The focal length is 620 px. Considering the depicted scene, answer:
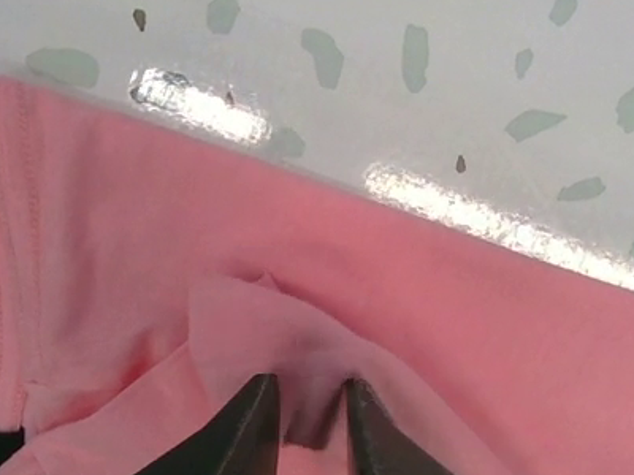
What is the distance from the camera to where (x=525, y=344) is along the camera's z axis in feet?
0.637

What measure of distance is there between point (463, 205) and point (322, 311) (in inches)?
2.16

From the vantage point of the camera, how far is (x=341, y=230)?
19.0 cm

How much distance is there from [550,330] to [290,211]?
0.091 m

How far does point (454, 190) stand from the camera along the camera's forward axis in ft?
0.628

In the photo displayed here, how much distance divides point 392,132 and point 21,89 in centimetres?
10.6

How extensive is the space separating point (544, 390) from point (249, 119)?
12.7cm

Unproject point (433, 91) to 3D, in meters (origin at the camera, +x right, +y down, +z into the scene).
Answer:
(0.035, -0.044, 0.189)

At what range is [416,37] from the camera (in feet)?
0.615

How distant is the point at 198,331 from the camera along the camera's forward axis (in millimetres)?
184

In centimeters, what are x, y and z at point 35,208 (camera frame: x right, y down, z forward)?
(-8.1, -0.8, 18.3)

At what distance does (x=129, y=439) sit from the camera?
0.186m

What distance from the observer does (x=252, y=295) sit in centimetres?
18.6

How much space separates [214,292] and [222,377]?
26 millimetres

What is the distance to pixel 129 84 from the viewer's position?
18.9 centimetres

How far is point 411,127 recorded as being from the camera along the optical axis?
0.190m

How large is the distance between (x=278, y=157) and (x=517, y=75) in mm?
77

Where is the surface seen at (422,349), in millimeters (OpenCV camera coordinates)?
(34, 36, 193)
